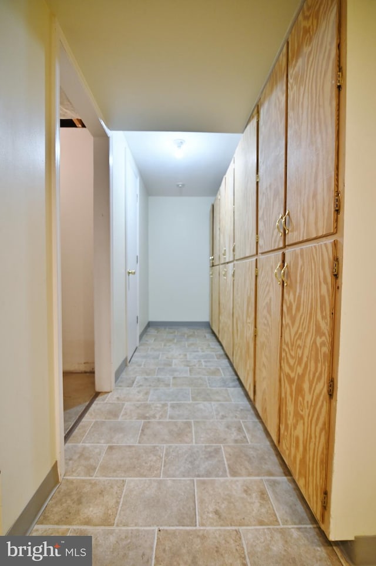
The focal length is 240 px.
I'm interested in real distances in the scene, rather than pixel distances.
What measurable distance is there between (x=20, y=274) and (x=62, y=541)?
3.13 feet

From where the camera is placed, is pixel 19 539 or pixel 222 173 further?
pixel 222 173

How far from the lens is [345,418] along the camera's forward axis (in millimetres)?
804

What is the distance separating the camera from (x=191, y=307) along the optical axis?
16.2 feet

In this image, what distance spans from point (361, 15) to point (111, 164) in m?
1.81

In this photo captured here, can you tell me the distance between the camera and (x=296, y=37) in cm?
106

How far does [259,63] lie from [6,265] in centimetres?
161

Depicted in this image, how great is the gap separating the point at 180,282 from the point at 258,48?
391 centimetres

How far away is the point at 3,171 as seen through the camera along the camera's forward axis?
31.6 inches

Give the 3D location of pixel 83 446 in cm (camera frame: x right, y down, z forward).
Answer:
(-61, 96, 143)

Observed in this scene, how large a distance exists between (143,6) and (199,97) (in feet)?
2.03

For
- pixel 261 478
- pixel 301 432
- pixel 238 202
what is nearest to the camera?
pixel 301 432

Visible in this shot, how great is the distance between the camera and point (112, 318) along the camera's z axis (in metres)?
2.09

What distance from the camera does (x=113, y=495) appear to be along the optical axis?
1.10 metres

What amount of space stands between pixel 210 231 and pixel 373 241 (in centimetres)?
365

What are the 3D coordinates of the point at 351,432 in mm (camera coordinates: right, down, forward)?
(542, 494, 807)

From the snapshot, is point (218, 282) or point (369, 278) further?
point (218, 282)

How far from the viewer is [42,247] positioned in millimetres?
1057

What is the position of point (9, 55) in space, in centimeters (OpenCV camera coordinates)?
(-61, -77, 83)

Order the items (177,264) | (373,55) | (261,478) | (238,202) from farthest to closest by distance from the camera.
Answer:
(177,264) > (238,202) > (261,478) > (373,55)

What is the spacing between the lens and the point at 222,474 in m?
1.22

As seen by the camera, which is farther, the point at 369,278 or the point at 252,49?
the point at 252,49

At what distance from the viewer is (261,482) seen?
1179mm
